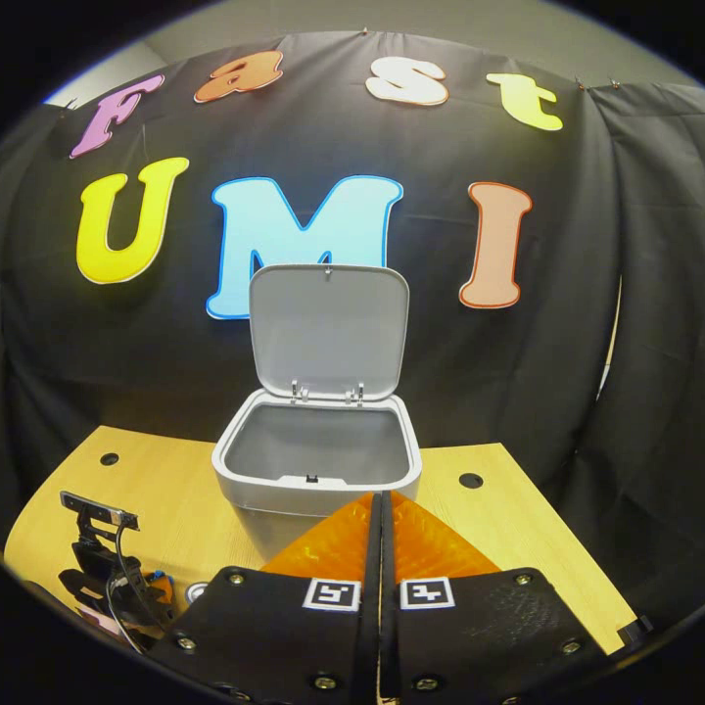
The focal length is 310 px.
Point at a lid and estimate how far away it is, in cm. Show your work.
Position in the image: (325, 306)
Endpoints: (251, 327), (403, 336)
Size in pixels = √((403 − 251)² + (336 − 327)²) = 152 px
True size ≈ 18.7 cm
Distance from the camera = focal length × true size / size in pixels = 310 × 18.7 / 152 = 38.1 cm
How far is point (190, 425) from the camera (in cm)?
62.3
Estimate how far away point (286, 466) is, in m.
0.453
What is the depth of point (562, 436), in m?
0.673
